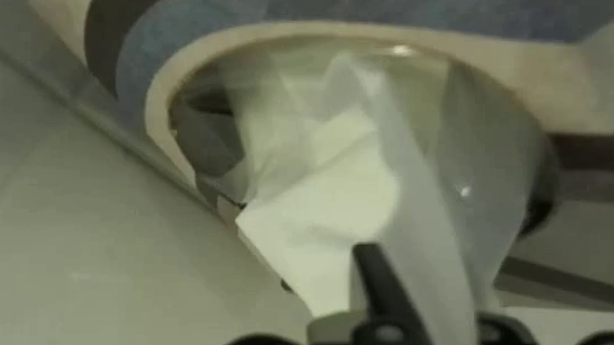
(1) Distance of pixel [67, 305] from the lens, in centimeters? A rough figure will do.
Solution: Around 22 centimeters.
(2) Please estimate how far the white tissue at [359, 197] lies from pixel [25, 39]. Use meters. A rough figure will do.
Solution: Around 0.13 meters, point to point.
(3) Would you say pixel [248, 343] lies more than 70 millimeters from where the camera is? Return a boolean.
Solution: True
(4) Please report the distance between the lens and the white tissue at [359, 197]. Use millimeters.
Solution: 153 millimeters from the camera.
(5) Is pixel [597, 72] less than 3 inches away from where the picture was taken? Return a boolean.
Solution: False
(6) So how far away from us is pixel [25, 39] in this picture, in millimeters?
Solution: Maybe 234 millimeters.
